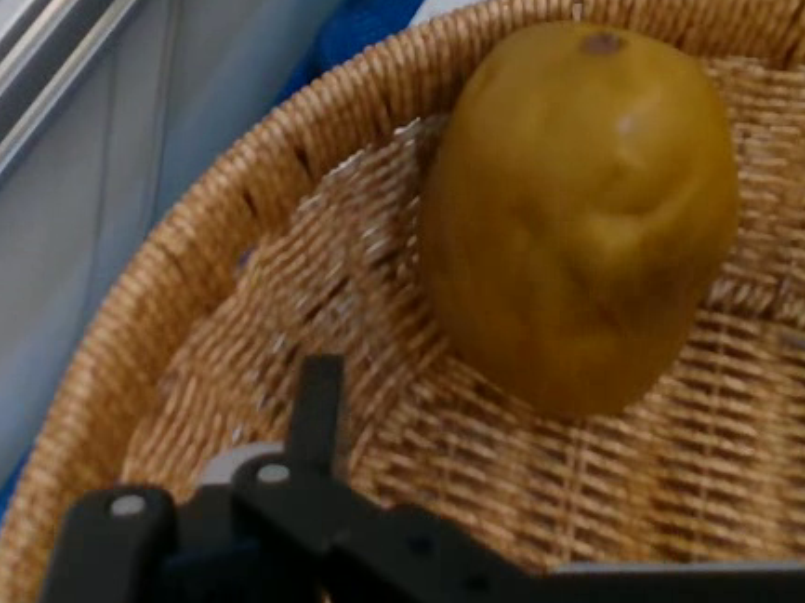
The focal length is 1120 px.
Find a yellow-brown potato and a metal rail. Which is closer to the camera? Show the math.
Yellow-brown potato: at (580, 213), depth ≈ 21.0 cm
Metal rail: at (10, 97), depth ≈ 39.1 cm
Comparison: 21.0 < 39.1
Closer to the camera: yellow-brown potato
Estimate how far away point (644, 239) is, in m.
0.212
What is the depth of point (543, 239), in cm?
21.6
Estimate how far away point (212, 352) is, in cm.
24.1
